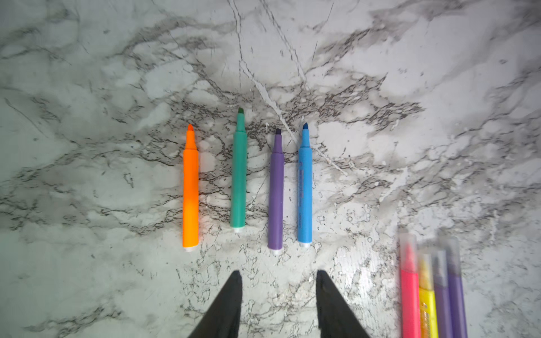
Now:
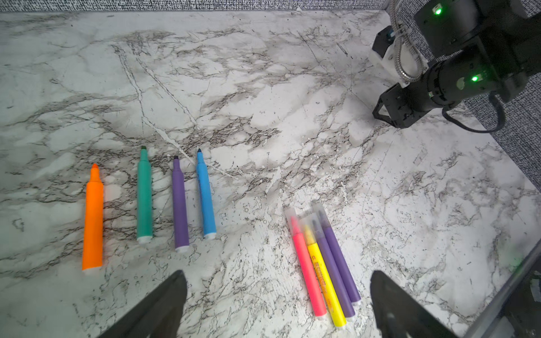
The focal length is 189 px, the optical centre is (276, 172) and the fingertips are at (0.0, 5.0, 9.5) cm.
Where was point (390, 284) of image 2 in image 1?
out of view
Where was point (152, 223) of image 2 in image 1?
[245, 209]
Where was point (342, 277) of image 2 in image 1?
[455, 337]
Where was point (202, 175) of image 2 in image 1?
[306, 166]
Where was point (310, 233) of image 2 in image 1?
[428, 274]
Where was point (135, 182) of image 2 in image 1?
[230, 154]
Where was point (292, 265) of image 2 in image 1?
[391, 300]
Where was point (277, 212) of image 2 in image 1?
[388, 231]
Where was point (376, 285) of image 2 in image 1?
out of view
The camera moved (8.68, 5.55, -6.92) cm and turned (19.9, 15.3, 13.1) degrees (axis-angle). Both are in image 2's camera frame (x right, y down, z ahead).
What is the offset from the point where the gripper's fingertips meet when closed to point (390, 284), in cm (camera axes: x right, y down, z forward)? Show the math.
Match in image 1: out of view, so can't triangulate
Depth by eye ≈ 8.4 cm
Right of the camera ≈ 5.1 cm
Down from the camera ≈ 4.7 cm
From the fingertips = (right, down, depth) - fingertips = (5.1, 4.7, 8.4) - (0.0, 5.0, 9.5) = (5.1, -0.3, -1.1) cm
If I closed now, would that point be between the fingertips? no
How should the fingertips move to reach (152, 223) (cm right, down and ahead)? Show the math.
Match in image 1: (245, 209)
Lens distortion: small
Corrected for the turn = (245, 209) rotated by (-19.9, -15.3, -13.1) degrees = (200, 307)
Disparity in y = 307 - 223 = 84 px
Pixels from centre = 307 - 172 = 135 px
Depth = (focal length · move down - pixels from centre · move ahead) / disparity = (189 · 5.55 - 135 · (-6.92)) / 84 = (1048.95 - (-934.2)) / 84 = 1983.15 / 84 = 23.6 cm
Right of the camera ≈ -15.5 cm
Down from the camera ≈ 6.0 cm
From the fingertips = (right, down, depth) - fingertips = (-15.5, 6.0, 23.6) - (0.0, 5.0, 9.5) = (-15.5, 1.0, 14.1) cm
If I closed now, would that point be between the fingertips? no
